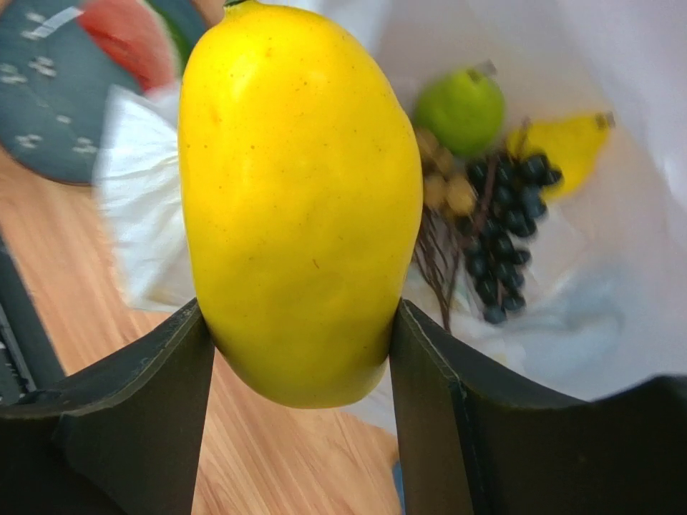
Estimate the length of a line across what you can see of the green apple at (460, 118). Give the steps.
Real size ≈ 7.0 cm
Endpoints: (447, 73), (472, 157)
Apparent size = √((472 − 447)² + (157 − 73)²) = 88 px
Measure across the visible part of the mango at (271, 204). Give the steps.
Real size ≈ 5.9 cm
Endpoints: (183, 211), (422, 194)
Apparent size = √((422 − 183)² + (211 − 194)²) = 240 px
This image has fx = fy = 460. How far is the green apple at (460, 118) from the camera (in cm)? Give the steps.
Depth = focal length × real size / apparent size = 460 × 7.0 / 88 = 36.6 cm
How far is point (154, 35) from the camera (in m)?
0.382
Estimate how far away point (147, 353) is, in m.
0.098
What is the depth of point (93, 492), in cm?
6.4
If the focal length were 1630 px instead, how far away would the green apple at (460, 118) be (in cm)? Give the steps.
Depth = focal length × real size / apparent size = 1630 × 7.0 / 88 = 129.7 cm
